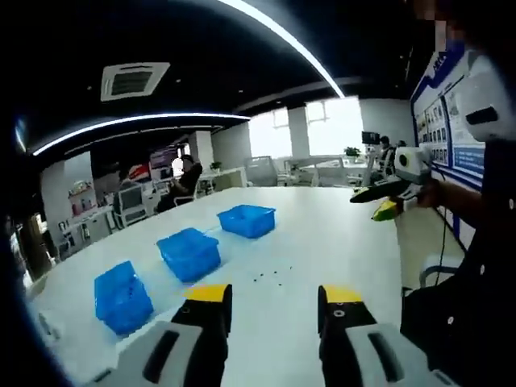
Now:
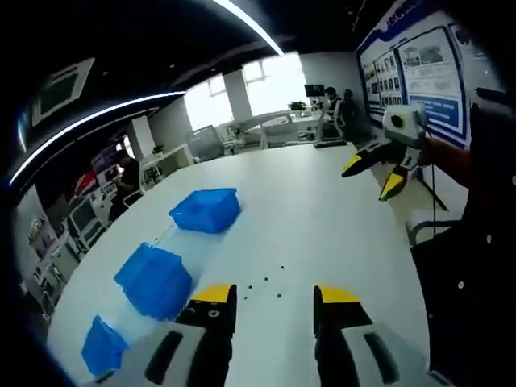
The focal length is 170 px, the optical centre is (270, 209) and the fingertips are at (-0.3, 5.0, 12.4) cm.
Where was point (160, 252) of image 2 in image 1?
[202, 236]
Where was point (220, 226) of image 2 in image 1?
[255, 234]
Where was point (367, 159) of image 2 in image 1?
[374, 191]
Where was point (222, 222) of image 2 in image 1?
[258, 231]
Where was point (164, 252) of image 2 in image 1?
[205, 237]
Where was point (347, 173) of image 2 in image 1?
[356, 200]
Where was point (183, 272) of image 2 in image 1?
[215, 253]
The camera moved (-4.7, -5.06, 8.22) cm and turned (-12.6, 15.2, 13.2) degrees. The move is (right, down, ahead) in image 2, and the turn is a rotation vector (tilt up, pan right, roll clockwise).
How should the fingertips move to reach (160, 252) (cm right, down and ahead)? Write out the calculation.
Same point in image 1: (202, 236)
Lens distortion: too large to triangulate
Estimated depth ≈ 27.9 cm
Right of the camera ≈ -21.7 cm
Down from the camera ≈ 8.5 cm
From the fingertips = (right, down, depth) - fingertips = (-21.7, 8.5, 27.9) - (-0.3, 5.0, 12.4) = (-21.4, 3.5, 15.5) cm
Is that point where the fingertips would close? no
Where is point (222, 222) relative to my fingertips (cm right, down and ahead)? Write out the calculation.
Same point in image 1: (258, 231)
Lens distortion: small
With the camera's turn undone = (258, 231) rotated by (12.6, -15.2, -13.2) degrees = (212, 201)
Parallax in y = 201 - 222 = -21 px
Pixels from centre = 201 - 209 = -8 px
Depth = (focal length × move down - pixels from centre × move ahead) / parallax = (170 × (-5.06) - (-8) × 8.22) / (-21) = (-860.2 - (-65.76)) / (-21) = -794.44 / (-21) = 37.8 cm
Right of the camera ≈ -10.8 cm
Down from the camera ≈ 2.8 cm
From the fingertips = (right, down, depth) - fingertips = (-10.8, 2.8, 37.8) - (-0.3, 5.0, 12.4) = (-10.5, -2.2, 25.4) cm
Is that point where the fingertips would close? no
